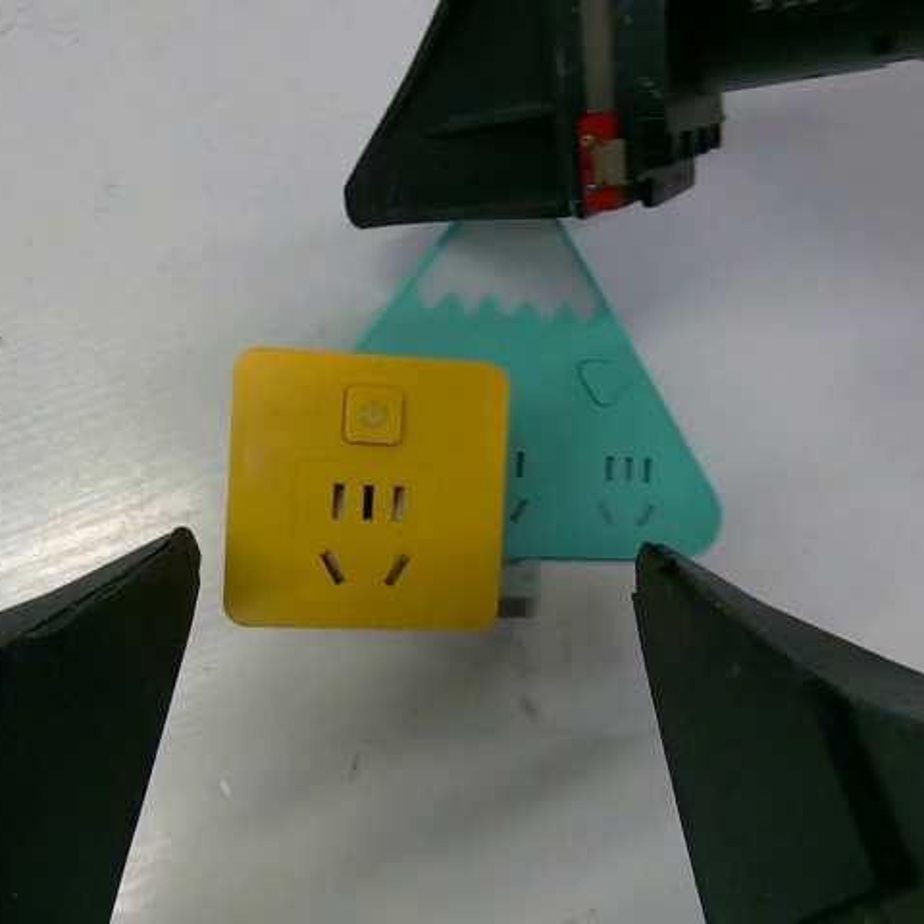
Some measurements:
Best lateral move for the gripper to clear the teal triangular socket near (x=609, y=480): left.
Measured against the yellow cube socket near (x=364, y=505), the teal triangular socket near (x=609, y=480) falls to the right in the image.
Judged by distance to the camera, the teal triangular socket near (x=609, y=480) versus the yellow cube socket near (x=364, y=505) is farther.
